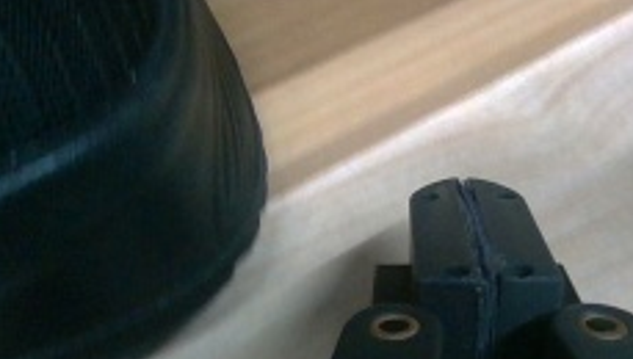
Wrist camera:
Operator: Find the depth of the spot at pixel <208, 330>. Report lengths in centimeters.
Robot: 11.8
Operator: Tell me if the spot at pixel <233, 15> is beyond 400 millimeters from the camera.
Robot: no
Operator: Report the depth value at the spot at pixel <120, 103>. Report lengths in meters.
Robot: 0.079
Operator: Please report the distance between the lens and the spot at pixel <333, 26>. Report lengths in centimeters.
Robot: 15.7
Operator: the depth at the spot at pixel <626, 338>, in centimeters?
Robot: 6.4
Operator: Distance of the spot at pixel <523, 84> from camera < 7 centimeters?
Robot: no
